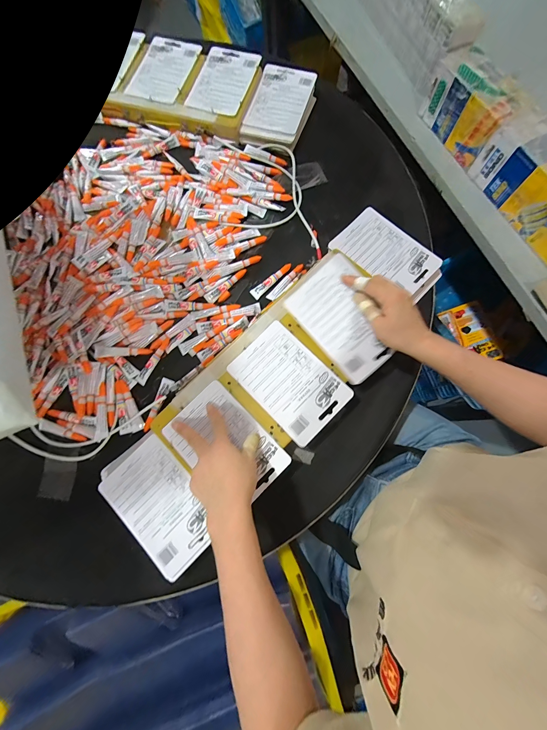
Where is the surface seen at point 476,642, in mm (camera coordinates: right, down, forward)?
(107, 146, 147)

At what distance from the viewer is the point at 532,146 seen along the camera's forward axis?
1.432ft

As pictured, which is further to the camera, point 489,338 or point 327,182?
point 489,338

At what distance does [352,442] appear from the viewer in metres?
0.436

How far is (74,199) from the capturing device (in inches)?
21.20

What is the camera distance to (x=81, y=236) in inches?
20.24

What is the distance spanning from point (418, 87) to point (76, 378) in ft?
2.840

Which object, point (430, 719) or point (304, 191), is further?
point (304, 191)

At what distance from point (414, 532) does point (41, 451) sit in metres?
0.526

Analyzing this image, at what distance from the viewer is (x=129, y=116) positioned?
0.586m

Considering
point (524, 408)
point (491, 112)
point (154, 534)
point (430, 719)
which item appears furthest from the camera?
point (491, 112)

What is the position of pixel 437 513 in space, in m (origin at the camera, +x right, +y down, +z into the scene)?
(0.128, 0.116, 0.219)

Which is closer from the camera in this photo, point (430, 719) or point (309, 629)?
point (430, 719)

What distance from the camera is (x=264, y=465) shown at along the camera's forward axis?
1.287 ft

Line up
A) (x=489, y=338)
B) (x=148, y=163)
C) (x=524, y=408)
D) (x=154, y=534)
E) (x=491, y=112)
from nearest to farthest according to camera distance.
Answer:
(x=524, y=408), (x=154, y=534), (x=491, y=112), (x=148, y=163), (x=489, y=338)

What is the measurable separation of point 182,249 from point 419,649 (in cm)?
55.8

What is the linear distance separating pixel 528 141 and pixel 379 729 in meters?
0.719

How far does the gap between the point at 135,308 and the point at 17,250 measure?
274 millimetres

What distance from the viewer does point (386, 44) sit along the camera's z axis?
0.620 metres

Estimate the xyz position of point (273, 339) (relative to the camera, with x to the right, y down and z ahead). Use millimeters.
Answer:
(0, -40, 435)

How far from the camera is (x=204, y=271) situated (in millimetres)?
494

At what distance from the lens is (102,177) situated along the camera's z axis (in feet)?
1.825

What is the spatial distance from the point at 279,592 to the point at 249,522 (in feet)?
0.996
